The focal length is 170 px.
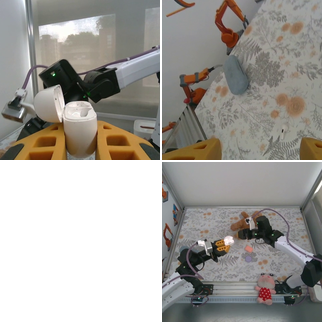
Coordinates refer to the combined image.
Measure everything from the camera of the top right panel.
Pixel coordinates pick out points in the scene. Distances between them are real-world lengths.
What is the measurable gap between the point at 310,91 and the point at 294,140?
10.9 centimetres

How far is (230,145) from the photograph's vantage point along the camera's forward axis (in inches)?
17.80

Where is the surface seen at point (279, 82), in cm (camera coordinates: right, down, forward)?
(9.5, 0.6, 41.5)

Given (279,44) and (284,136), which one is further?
(279,44)

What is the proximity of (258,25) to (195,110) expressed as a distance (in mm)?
402

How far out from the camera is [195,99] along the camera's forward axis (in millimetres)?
745

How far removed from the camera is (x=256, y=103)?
0.445 metres

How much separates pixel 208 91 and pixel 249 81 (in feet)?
0.722

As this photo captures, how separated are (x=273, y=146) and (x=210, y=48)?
0.472 metres

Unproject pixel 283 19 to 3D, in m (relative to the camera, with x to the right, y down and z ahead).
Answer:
(0.125, -0.184, 0.500)

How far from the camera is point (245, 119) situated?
45.2 cm

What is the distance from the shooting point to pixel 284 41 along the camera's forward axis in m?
0.458

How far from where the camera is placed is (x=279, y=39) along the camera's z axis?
1.567 feet

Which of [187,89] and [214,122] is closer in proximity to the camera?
[214,122]

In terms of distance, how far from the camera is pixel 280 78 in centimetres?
41.7

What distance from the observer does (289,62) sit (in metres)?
0.415

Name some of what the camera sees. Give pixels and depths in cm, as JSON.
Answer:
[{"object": "tiny white earbud", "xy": [283, 130], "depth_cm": 34.6}]

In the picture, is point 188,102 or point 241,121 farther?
point 188,102
